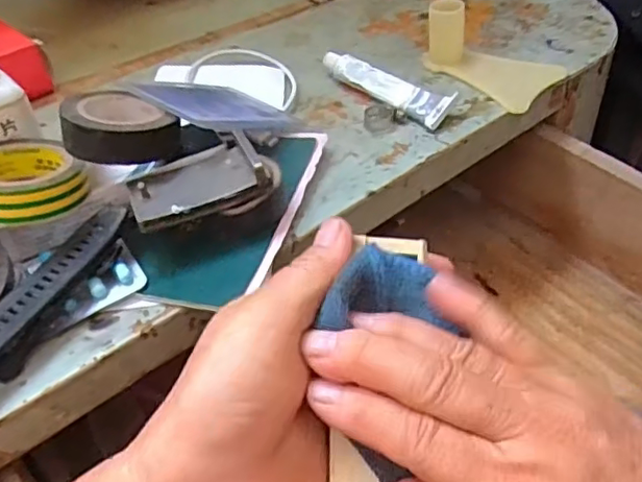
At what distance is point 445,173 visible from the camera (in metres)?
0.380

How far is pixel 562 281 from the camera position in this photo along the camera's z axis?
0.455 metres

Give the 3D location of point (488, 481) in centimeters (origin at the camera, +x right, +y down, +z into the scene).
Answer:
(5.4, 7.8, 19.9)

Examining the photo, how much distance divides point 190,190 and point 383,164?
0.116 meters

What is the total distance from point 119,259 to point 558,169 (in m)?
0.308

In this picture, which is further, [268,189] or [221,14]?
[221,14]

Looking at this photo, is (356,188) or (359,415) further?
(356,188)

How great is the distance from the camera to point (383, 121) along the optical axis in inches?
15.49

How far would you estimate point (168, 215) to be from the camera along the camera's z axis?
0.297 m

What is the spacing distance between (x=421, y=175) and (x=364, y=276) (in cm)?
14.1

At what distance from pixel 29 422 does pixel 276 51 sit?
0.318 metres

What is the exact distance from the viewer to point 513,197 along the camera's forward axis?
49.3cm

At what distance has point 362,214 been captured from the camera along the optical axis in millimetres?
348

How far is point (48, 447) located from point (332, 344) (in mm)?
149

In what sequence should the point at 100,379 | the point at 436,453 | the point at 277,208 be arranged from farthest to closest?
the point at 277,208 → the point at 100,379 → the point at 436,453

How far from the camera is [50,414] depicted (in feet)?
0.900

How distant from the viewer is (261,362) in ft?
0.711

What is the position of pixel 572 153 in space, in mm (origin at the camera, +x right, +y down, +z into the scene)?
(176, -61, 428)

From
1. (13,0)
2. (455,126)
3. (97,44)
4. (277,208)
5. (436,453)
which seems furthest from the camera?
(13,0)

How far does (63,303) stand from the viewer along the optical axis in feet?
0.937

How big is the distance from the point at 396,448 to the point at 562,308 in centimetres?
27.3

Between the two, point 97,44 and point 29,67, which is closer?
point 29,67

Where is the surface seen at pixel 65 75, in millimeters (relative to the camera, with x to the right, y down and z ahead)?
(-184, -119, 460)
